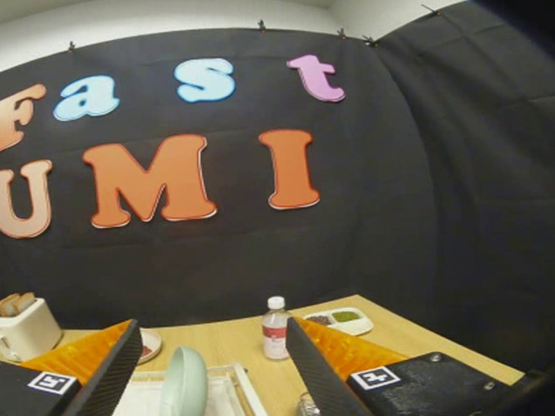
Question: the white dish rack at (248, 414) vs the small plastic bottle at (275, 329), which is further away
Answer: The small plastic bottle

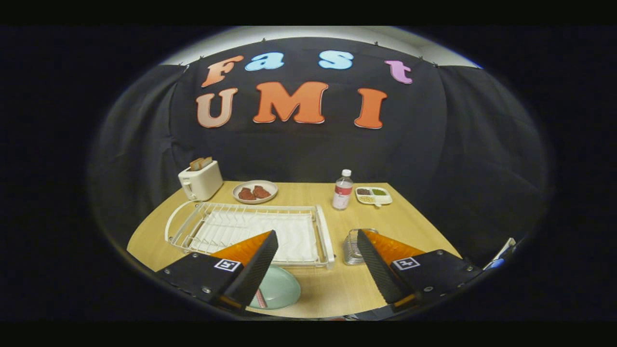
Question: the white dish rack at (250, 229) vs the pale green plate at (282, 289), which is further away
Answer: The white dish rack

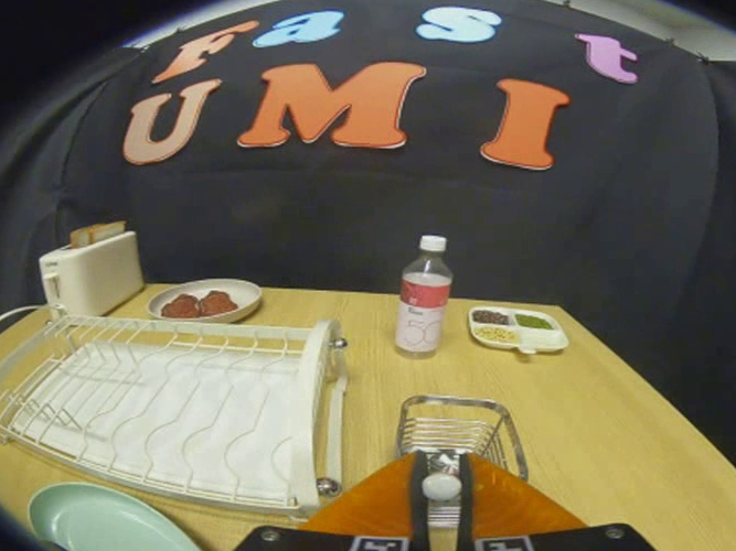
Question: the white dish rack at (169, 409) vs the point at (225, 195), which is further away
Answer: The point at (225, 195)

